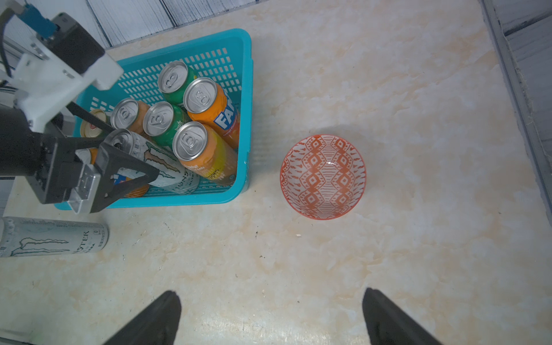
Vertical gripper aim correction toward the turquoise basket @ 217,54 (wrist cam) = Up
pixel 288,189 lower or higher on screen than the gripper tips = Higher
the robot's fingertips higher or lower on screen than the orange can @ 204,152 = Lower
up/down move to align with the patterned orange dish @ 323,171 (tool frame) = 35 mm down
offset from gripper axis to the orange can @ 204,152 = 93 mm to the left, 7 mm up
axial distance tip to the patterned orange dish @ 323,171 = 221 mm
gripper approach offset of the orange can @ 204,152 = 181 mm
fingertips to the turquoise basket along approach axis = 326 mm
